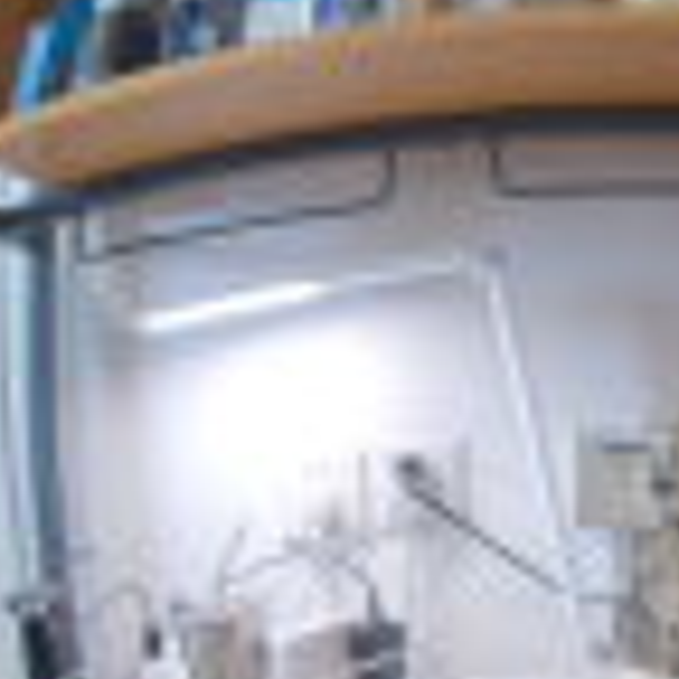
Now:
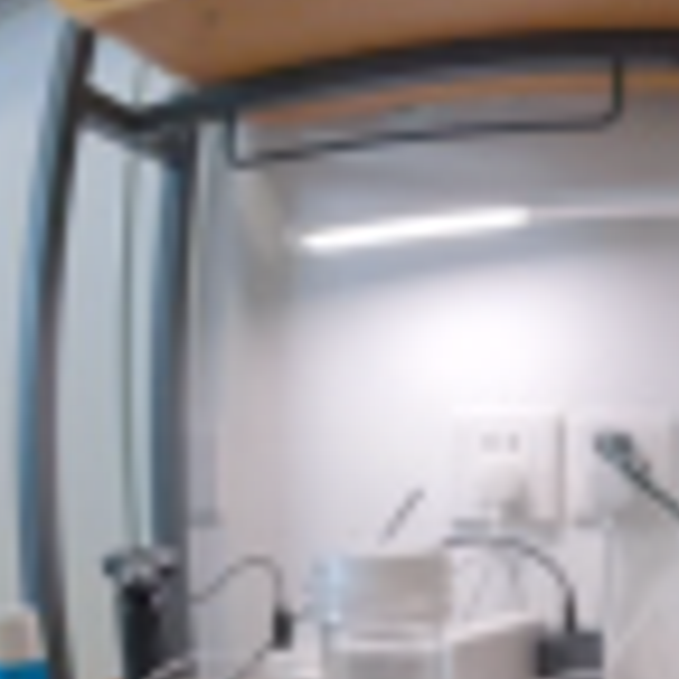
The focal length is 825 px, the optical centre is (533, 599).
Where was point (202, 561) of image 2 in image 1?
[84, 591]
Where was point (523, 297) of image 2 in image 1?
[328, 348]
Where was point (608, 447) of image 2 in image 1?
[400, 472]
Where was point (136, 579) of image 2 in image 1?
[33, 614]
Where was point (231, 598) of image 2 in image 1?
[109, 621]
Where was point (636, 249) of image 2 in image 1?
[419, 300]
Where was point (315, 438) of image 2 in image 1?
[167, 480]
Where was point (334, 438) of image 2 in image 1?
[183, 479]
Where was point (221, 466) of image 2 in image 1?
[92, 509]
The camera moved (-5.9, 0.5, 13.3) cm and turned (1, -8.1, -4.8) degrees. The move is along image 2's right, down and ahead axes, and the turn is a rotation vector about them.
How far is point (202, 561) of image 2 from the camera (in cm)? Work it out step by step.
Match in image 1: (84, 591)
Lens distortion: too large to triangulate
Depth by eye ≈ 69.6 cm
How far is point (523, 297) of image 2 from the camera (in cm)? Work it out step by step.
Match in image 1: (328, 348)
Lens distortion: too large to triangulate
Depth by eye ≈ 61.2 cm
